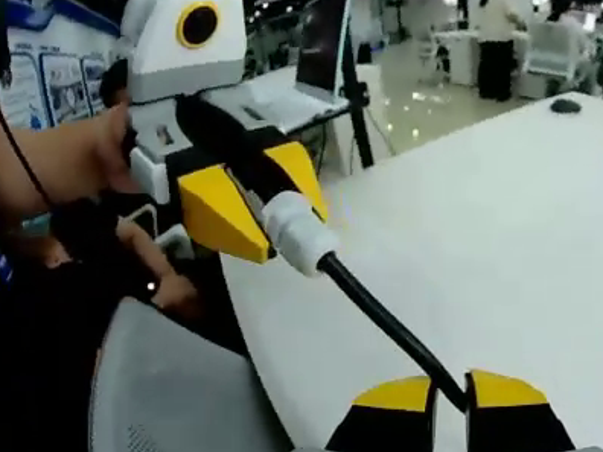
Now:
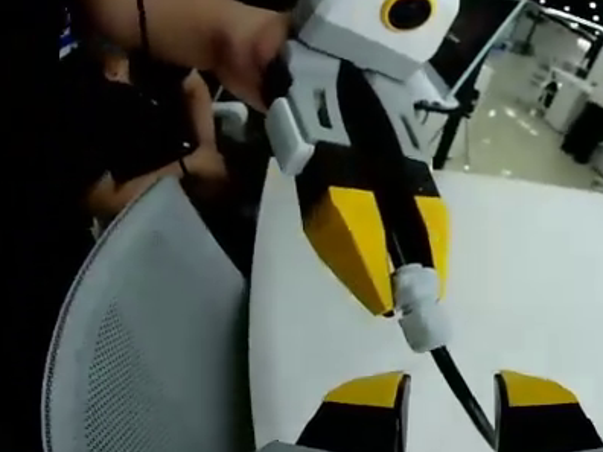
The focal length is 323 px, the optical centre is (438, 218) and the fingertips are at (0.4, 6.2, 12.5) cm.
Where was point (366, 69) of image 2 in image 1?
[197, 92]
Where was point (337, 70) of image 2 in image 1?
[174, 107]
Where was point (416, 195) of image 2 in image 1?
[265, 149]
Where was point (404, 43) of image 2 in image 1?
[211, 52]
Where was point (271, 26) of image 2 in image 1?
[117, 113]
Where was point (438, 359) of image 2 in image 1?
[332, 273]
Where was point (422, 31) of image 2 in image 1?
[219, 33]
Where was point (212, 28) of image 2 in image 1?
[83, 148]
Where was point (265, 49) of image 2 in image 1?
[118, 130]
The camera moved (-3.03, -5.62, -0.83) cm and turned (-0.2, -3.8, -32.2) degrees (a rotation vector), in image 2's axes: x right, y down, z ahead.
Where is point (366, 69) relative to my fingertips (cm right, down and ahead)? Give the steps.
Match in image 1: (197, 92)
Lens distortion: too large to triangulate
Depth ≈ 16.5 cm
Right of the camera ≈ -4.1 cm
Down from the camera ≈ -8.4 cm
Offset = (right, down, depth) - fingertips = (-4.1, -8.4, 16.5) - (0.4, 6.2, 12.5) = (-4.5, -14.6, 4.0) cm
Would the fingertips close on that exact spot? no
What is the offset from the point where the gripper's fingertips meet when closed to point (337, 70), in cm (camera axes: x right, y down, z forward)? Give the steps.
Match in image 1: (174, 107)
Lens distortion: too large to triangulate
Depth ≈ 14.7 cm
Right of the camera ≈ -5.2 cm
Down from the camera ≈ -7.6 cm
Offset = (right, down, depth) - fingertips = (-5.2, -7.6, 14.7) - (0.4, 6.2, 12.5) = (-5.6, -13.8, 2.2) cm
Would the fingertips close on that exact spot? no
